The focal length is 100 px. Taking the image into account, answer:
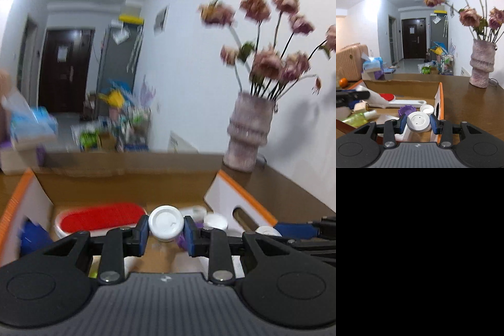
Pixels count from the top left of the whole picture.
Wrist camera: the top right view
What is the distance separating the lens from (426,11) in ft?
11.561

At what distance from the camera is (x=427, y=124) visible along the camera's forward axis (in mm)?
126

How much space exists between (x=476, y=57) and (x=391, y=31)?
151.82 inches

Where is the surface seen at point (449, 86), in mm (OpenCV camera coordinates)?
(136, 11, 434)

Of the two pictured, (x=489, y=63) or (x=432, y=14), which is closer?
(x=489, y=63)

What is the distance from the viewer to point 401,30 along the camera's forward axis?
13.420 ft

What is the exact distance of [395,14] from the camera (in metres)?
3.186

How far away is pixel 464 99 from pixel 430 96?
0.439 ft

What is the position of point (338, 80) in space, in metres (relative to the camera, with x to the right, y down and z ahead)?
(-0.543, -0.041, 0.469)

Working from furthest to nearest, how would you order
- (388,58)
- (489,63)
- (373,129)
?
(388,58)
(489,63)
(373,129)

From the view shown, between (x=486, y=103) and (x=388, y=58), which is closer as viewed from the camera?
(x=486, y=103)

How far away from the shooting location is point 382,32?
2518 millimetres

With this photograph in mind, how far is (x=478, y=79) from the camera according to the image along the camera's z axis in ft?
1.350

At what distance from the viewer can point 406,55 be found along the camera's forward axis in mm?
4635

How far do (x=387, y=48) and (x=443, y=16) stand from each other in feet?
6.934

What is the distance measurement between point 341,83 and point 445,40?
281.1cm

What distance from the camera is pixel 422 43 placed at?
429.6 centimetres
